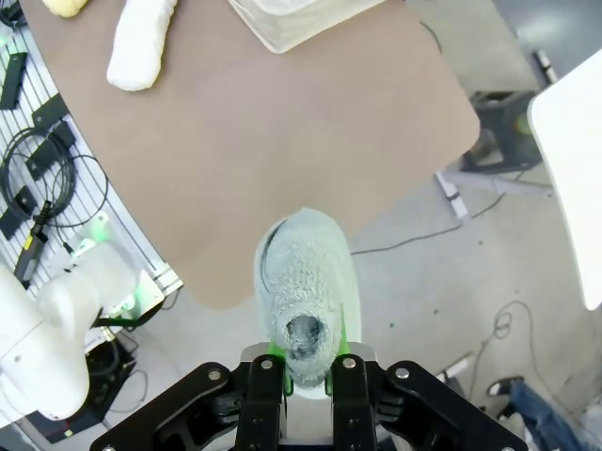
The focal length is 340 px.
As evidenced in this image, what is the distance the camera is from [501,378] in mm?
1827

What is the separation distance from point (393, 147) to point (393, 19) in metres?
0.231

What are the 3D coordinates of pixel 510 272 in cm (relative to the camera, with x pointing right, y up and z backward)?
(115.5, -21.5, -165.3)

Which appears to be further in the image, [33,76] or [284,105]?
[33,76]

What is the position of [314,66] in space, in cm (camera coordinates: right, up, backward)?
(1.9, 26.8, -50.4)

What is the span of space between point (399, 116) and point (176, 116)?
365 millimetres

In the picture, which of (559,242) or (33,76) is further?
(559,242)

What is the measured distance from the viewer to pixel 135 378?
5.203ft

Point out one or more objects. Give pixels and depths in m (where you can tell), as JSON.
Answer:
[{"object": "pale grey-green cone towel", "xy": [303, 282]}, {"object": "brown table", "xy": [263, 121], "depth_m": 0.517}]

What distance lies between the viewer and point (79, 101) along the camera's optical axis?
0.478 meters

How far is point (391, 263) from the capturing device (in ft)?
5.172

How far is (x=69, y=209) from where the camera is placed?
0.654 m

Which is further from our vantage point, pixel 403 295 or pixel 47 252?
pixel 403 295

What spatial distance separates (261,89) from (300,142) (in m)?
0.106

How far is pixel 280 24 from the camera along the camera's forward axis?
390 mm

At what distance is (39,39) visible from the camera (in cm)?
43.8

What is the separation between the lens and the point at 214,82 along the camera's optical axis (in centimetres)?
49.7

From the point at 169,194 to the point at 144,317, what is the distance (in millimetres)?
355
